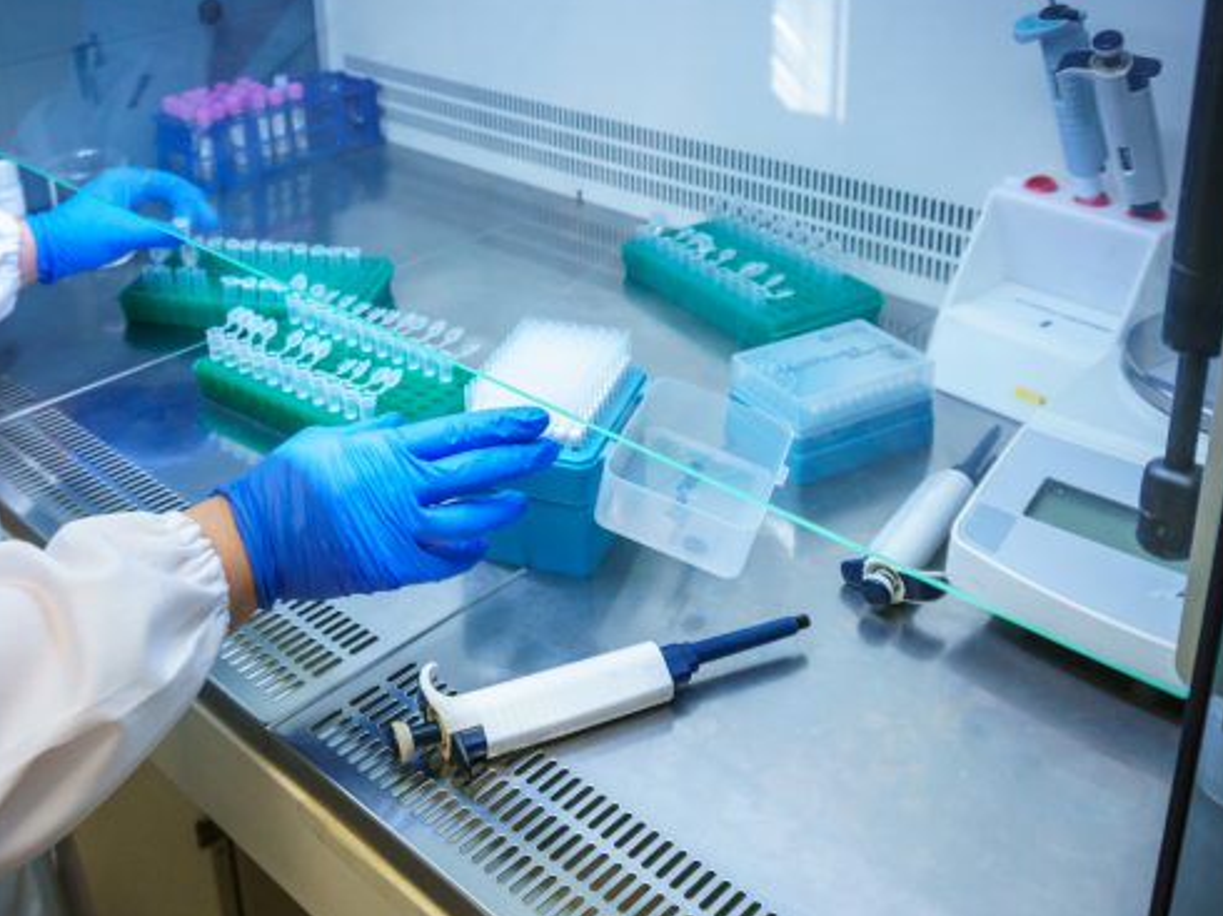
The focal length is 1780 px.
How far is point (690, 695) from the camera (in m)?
1.008
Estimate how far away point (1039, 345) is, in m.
0.984
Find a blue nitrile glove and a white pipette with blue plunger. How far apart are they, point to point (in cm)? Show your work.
Blue nitrile glove: at (383, 500), depth ≈ 98.3 cm
White pipette with blue plunger: at (562, 700), depth ≈ 98.5 cm
Gap in the image plane ≈ 14.8 cm
Depth gap = 98.5 - 98.3 = 0.2 cm
Distance = sqrt(gap in the image plane^2 + depth gap^2) = sqrt(14.8^2 + 0.2^2) = 14.8 cm
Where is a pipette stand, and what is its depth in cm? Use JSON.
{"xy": [1044, 295], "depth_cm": 103.8}
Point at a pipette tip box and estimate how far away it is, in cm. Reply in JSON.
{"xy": [570, 497], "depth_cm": 107.1}
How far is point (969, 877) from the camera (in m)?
0.887
